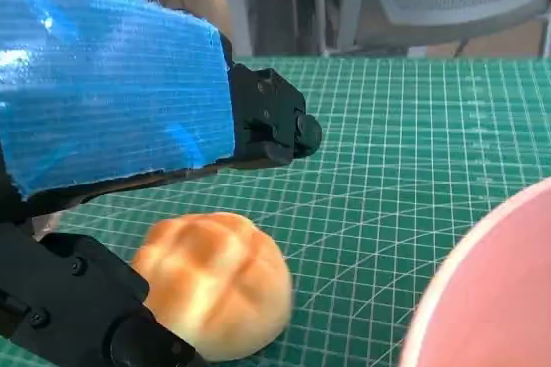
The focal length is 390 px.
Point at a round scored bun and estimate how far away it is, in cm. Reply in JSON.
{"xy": [214, 284], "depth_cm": 16.1}
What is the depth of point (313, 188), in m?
0.243
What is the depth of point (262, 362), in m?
0.183
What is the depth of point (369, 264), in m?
0.205
